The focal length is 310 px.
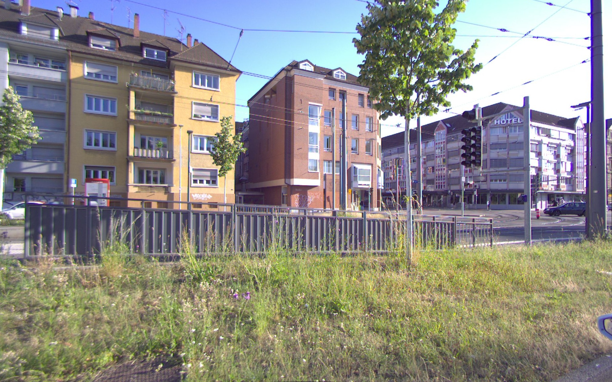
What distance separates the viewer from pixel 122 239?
15.7 ft

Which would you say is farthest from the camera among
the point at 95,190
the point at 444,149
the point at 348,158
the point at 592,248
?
the point at 444,149

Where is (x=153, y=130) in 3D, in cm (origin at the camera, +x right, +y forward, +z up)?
(-1620, 3288, 627)

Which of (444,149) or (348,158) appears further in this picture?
(444,149)

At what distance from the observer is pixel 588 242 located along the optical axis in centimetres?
875

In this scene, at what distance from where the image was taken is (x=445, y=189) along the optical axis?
61.1 m

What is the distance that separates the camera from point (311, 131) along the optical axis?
40623mm

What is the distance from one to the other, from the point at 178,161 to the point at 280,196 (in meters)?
14.3

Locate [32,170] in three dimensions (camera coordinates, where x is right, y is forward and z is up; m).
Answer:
(-25.67, 29.15, 2.01)

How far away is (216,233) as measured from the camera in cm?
543

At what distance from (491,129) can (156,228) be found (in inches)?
2790

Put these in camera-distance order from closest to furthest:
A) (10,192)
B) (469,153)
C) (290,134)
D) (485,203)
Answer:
(469,153) → (10,192) → (290,134) → (485,203)

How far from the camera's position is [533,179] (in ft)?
187

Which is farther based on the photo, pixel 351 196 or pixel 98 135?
pixel 351 196

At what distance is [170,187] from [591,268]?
31.7m

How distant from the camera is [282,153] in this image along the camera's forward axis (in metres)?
38.6

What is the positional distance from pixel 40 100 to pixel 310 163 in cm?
2747

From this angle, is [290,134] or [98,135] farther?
[290,134]

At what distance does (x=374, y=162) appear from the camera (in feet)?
148

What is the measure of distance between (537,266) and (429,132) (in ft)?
258

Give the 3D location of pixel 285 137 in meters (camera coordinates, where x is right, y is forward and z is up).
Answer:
(-2.86, 38.64, 6.58)

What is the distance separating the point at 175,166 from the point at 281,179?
40.5 feet

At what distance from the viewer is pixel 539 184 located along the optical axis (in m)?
62.3
